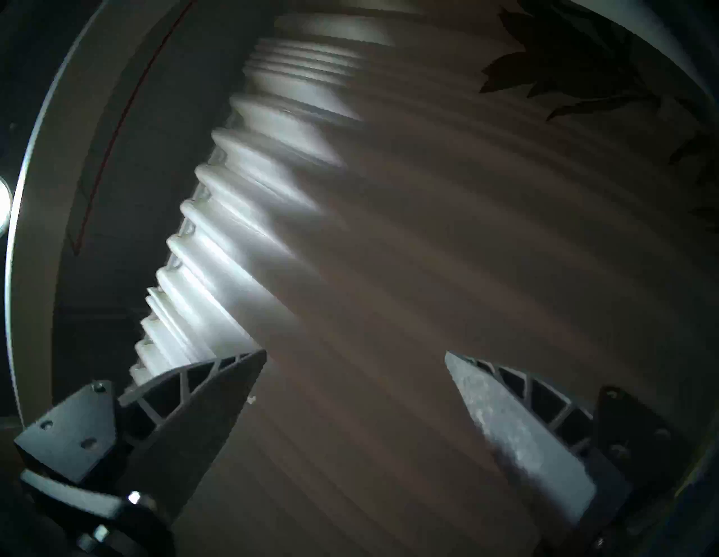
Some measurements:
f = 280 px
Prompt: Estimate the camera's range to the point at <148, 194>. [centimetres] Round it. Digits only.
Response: 209

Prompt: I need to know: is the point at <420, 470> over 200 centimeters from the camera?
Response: no

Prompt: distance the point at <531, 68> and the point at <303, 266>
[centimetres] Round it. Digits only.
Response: 101

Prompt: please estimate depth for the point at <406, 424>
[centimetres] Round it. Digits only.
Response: 92

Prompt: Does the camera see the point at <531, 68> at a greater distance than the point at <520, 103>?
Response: no

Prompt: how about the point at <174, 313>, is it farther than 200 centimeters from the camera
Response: no

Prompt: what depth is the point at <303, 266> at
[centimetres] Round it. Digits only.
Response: 116

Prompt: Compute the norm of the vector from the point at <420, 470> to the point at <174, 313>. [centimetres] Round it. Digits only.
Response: 150

